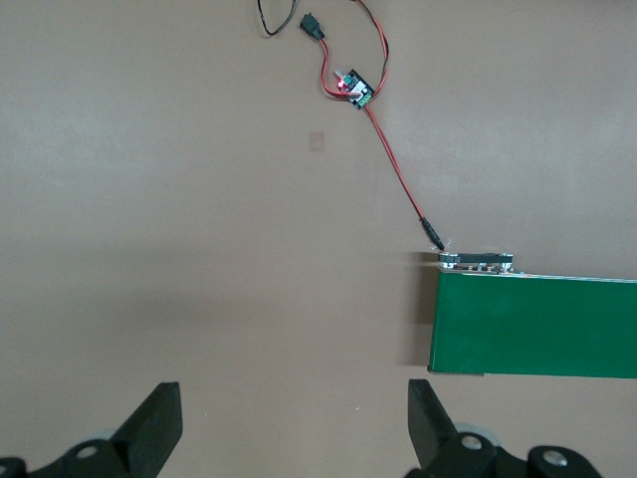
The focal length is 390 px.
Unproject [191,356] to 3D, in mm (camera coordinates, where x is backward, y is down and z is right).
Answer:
(-618, 181, -209)

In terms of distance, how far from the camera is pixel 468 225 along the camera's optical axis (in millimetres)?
607

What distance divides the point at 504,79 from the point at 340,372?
1.721 ft

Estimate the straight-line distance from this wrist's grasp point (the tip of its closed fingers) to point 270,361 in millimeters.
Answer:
484

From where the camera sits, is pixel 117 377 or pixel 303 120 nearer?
pixel 303 120

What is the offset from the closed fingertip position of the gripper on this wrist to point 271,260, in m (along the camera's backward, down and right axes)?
(-0.439, -0.036, -0.068)

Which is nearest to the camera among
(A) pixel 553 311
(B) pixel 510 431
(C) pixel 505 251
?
(A) pixel 553 311

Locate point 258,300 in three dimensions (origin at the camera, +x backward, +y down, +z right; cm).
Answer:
(-61.1, 9.0, -10.0)

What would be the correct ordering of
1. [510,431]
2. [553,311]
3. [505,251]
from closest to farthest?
[553,311], [505,251], [510,431]

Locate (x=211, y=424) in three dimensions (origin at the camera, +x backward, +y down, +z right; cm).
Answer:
(-63.5, 30.0, -18.2)

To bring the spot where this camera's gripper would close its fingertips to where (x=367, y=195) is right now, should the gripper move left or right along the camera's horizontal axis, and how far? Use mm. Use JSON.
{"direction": "right", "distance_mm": 81}

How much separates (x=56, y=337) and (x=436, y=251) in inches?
24.28

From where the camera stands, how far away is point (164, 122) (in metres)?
0.57

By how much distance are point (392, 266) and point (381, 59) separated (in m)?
0.31

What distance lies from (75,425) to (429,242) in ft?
2.12

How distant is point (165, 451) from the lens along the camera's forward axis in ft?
0.44

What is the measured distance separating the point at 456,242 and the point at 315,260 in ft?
0.74

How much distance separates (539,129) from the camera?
1.939 ft

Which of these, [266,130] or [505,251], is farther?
[505,251]

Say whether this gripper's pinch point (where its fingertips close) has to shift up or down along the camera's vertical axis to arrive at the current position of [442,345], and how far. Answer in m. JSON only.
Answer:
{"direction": "down", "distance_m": 0.086}

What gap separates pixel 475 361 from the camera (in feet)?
1.85

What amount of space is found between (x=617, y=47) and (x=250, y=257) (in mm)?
642

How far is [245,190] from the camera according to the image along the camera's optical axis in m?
0.59

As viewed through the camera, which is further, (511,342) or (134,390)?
(134,390)

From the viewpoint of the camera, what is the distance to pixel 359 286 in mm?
614

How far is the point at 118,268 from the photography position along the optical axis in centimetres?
59.5

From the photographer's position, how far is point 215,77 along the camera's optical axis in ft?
1.85
